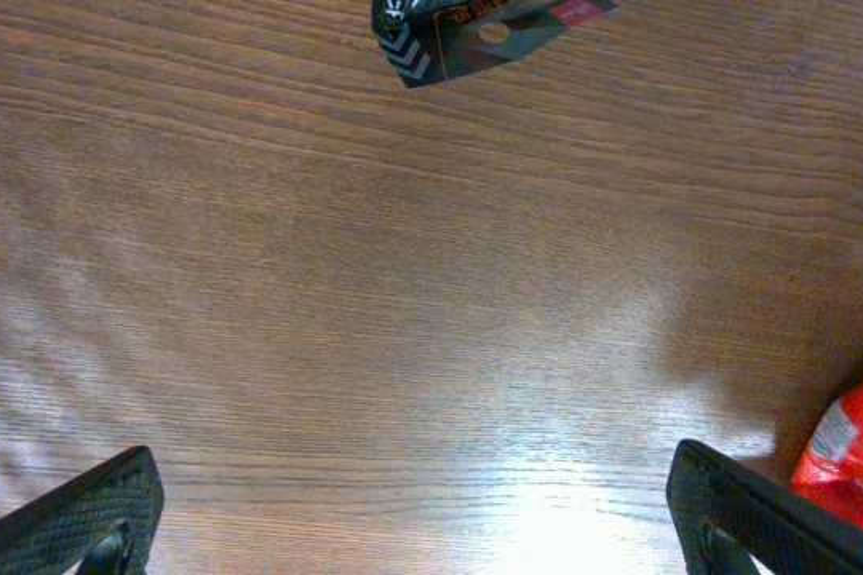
Q: Could you tell me how far to the left or right the white barcode label is from the fingers? No need to be exact.
A: right: 20 centimetres
Q: Gripper-frame vertical error to the small dark packet? No need to be exact.
A: up: 7 centimetres
Q: How far is the white barcode label in front of your fingers, counting only the gripper's forward direction? No need to be exact.
A: about 12 centimetres
